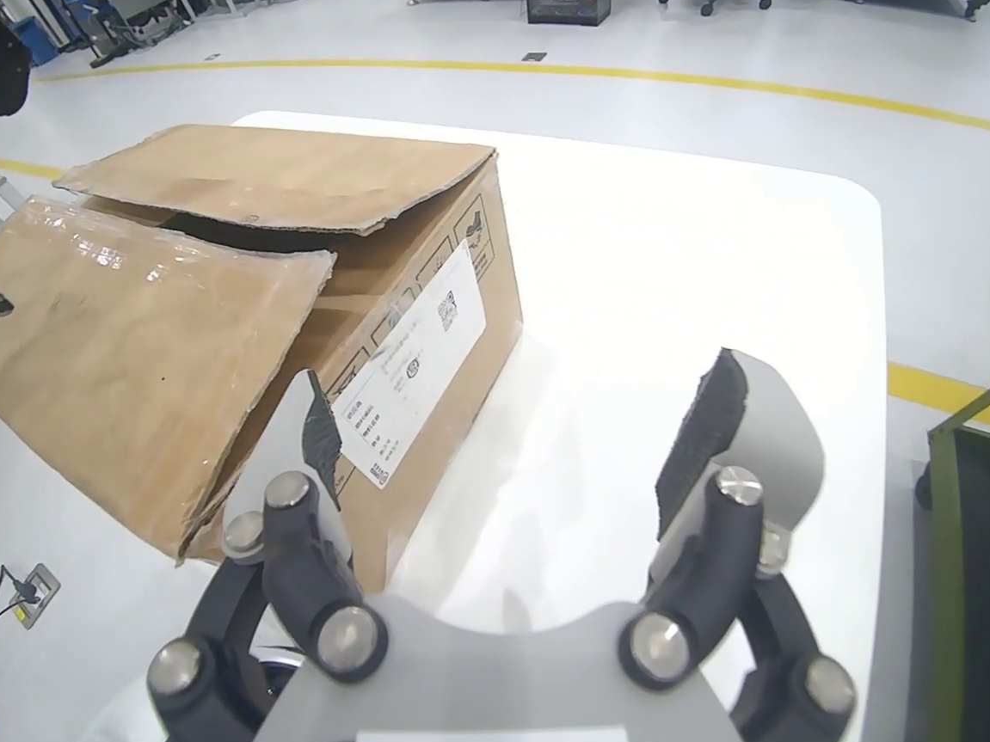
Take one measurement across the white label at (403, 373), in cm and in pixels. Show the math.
Real span ≈ 13.2 cm
Edge pixels: (349, 460), (472, 265)
Span in pixels = √((472 − 349)² + (460 − 265)²) = 231 px
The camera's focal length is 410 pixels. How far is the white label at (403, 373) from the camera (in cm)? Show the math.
Distance = focal length × real span ÷ span in pixels = 410 × 13.2 ÷ 231 = 23.4 cm
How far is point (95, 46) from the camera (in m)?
3.345
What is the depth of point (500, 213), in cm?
26.9
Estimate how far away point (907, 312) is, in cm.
104.5
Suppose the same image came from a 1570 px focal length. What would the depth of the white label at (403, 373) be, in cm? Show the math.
Distance = focal length × real span ÷ span in pixels = 1570 × 13.2 ÷ 231 = 89.7 cm
